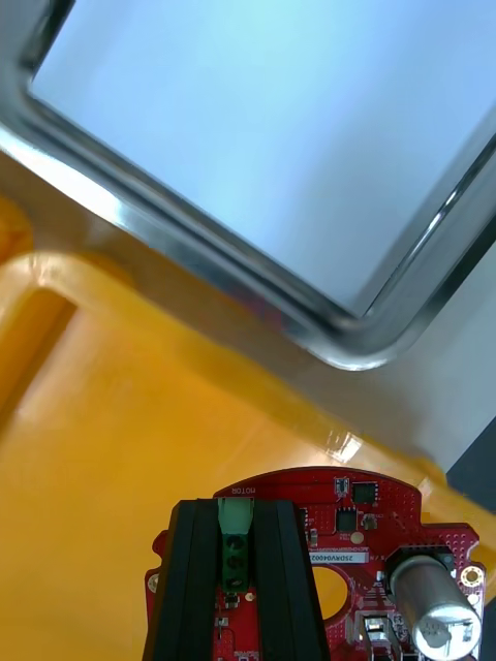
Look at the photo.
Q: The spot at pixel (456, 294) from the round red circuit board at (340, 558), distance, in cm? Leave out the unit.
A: 18.7
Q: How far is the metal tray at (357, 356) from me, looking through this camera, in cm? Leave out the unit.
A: 21.8
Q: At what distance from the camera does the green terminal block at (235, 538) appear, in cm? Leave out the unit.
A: 9.3
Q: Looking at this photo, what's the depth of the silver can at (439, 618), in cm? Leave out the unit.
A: 9.9
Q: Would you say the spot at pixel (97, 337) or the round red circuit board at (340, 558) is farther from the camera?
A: spot at pixel (97, 337)
